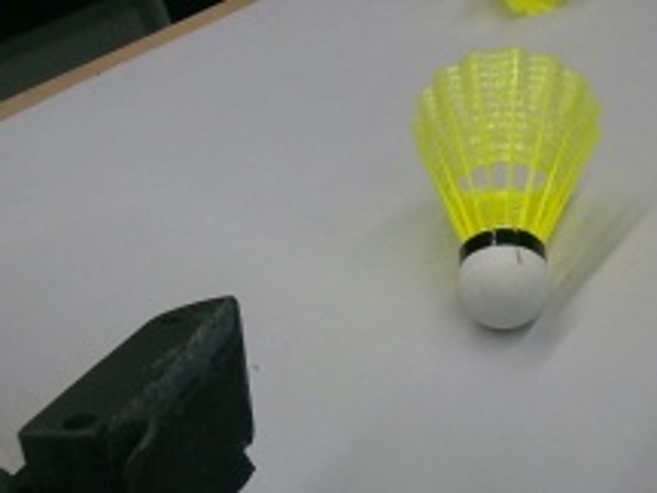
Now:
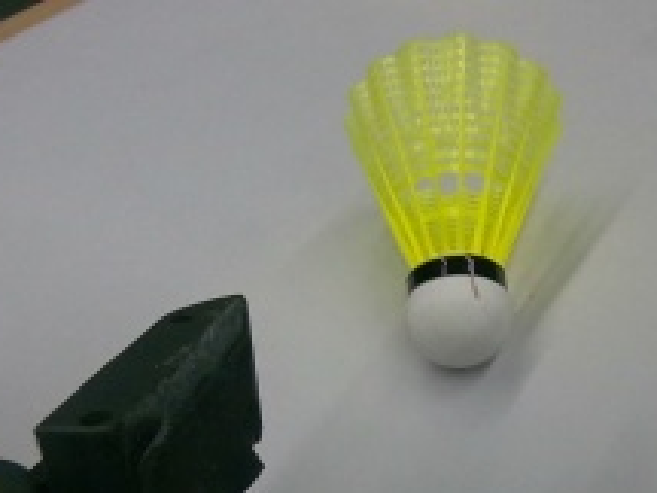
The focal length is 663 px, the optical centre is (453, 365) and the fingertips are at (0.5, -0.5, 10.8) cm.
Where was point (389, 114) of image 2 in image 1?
[451, 113]
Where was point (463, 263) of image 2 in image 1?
[510, 235]
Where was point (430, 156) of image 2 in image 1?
[484, 148]
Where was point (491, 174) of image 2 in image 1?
[536, 164]
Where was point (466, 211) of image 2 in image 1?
[514, 193]
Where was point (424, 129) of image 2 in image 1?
[480, 125]
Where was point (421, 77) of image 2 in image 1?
[479, 82]
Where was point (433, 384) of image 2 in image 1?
[477, 344]
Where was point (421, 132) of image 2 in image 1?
[477, 128]
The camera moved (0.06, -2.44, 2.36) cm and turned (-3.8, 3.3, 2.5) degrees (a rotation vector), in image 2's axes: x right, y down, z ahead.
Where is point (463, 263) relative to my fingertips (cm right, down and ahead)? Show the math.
Same point in image 1: (510, 235)
Lens distortion: small
With the camera's turn undone = (510, 235) rotated by (3.8, -3.3, -2.5) degrees = (466, 188)
Shift in y = 188 − 263 = -75 px
Pixels from centre = 188 − 365 = -177 px
Depth = (focal length × move down − pixels from centre × move ahead) ÷ shift = (663 × (-2.44) − (-177) × 2.36) ÷ (-75) = (-1617.72 − (-417.72)) ÷ (-75) = -1200 ÷ (-75) = 16.0 cm
Right of the camera = (x − centre x) × depth ÷ focal length = (463 − 453) × 16.0 ÷ 663 = 0.2 cm
Down from the camera = (y − centre y) × depth ÷ focal length = (263 − 365) × 16.0 ÷ 663 = -2.5 cm
Offset = (right, down, depth) − fingertips = (0.2, -2.5, 16.0) − (0.5, -0.5, 10.8) = (-0.3, -2.0, 5.2) cm
Between the fingers? no
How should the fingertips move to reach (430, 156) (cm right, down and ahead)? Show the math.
Same point in image 1: (484, 148)
Lens distortion: small
With the camera's turn undone = (484, 148) rotated by (3.8, -3.3, -2.5) degrees = (435, 98)
Shift in y = 98 − 156 = -58 px
Pixels from centre = 98 − 365 = -267 px
Depth = (focal length × move down − pixels from centre × move ahead) ÷ shift = (663 × (-2.44) − (-267) × 2.36) ÷ (-58) = (-1617.72 − (-630.12)) ÷ (-58) = -987.6 ÷ (-58) = 17.0 cm
Right of the camera = (x − centre x) × depth ÷ focal length = (430 − 453) × 17.0 ÷ 663 = -0.6 cm
Down from the camera = (y − centre y) × depth ÷ focal length = (156 − 365) × 17.0 ÷ 663 = -5.4 cm
Offset = (right, down, depth) − fingertips = (-0.6, -5.4, 17.0) − (0.5, -0.5, 10.8) = (-1.1, -4.9, 6.2) cm
Between the fingers? no
